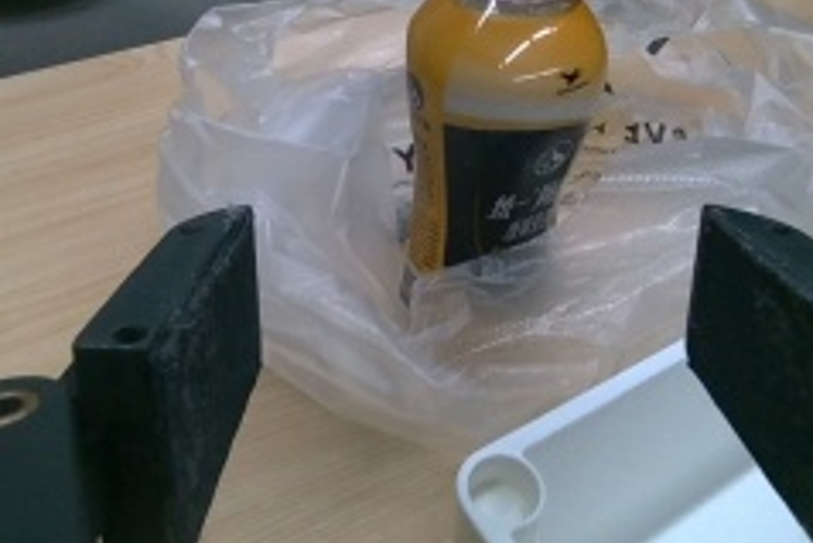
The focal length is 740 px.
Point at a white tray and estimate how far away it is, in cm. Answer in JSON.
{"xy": [623, 517], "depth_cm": 21.7}
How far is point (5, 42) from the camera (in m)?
1.57
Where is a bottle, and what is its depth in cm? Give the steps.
Pixel: (503, 35)
Edge pixels: (407, 84), (602, 87)
Apparent span = sqrt((602 - 407)^2 + (87 - 84)^2) = 195 px
True span ≈ 5.4 cm
Depth = focal length * true span / apparent span = 740 * 5.4 / 195 = 20.5 cm
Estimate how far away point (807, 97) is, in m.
0.33
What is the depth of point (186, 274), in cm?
8.1
